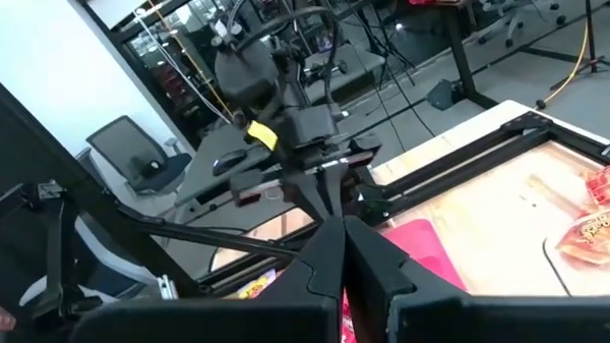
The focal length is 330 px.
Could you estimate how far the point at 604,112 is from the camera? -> About 169.5 cm
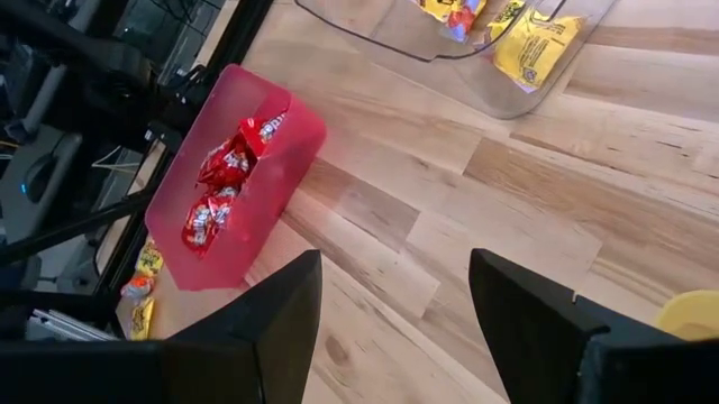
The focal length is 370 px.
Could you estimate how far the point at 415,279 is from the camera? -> About 31.6 cm
